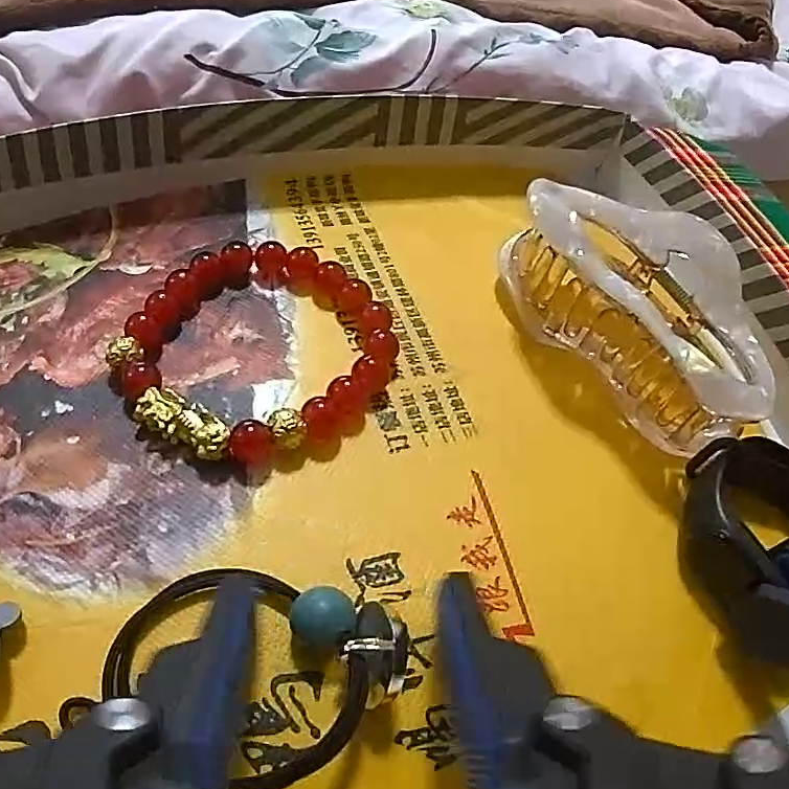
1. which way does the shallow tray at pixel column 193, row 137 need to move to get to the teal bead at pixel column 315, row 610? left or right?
right
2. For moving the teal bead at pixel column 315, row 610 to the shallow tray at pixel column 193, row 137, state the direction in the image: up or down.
up
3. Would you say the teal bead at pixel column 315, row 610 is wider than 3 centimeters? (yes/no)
no
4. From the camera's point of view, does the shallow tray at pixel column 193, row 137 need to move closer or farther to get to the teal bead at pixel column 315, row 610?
closer
